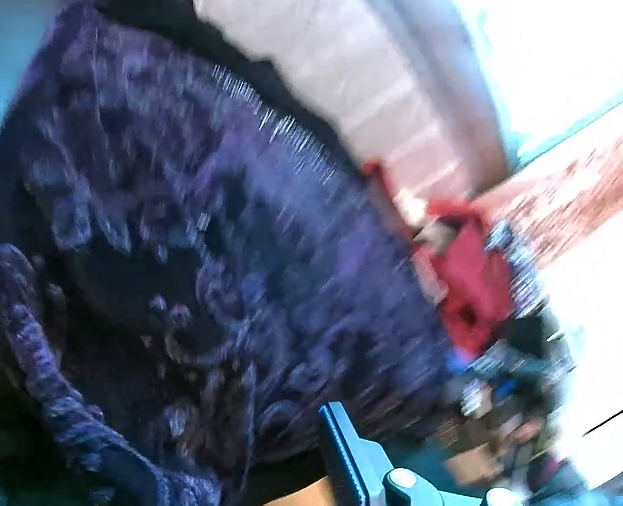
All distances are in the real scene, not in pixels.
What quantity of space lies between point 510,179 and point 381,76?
25.36 inches

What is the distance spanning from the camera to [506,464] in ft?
0.993

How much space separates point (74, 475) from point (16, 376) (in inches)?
1.05

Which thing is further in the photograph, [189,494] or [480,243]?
[480,243]

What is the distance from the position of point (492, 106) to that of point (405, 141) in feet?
0.971

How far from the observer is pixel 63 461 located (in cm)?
5.4

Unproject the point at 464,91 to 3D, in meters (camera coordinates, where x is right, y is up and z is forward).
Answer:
(0.407, 0.425, 0.787)

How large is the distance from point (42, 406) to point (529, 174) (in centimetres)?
128.3

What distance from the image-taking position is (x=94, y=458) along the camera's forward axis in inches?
2.19

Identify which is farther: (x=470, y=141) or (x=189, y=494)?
(x=470, y=141)

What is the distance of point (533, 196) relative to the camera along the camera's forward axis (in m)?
1.044

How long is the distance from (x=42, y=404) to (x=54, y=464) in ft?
0.063

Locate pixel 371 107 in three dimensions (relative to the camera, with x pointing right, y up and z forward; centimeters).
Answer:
(15.0, 34.5, 77.9)

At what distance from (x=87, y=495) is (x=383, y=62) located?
32.37 inches

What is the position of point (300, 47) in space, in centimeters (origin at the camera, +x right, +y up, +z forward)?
(-0.3, 41.1, 61.7)

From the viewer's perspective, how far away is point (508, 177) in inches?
43.25

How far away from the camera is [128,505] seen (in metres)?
0.055

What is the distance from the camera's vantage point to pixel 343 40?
62.6 centimetres

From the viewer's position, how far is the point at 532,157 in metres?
1.001

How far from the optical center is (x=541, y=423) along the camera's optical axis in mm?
315
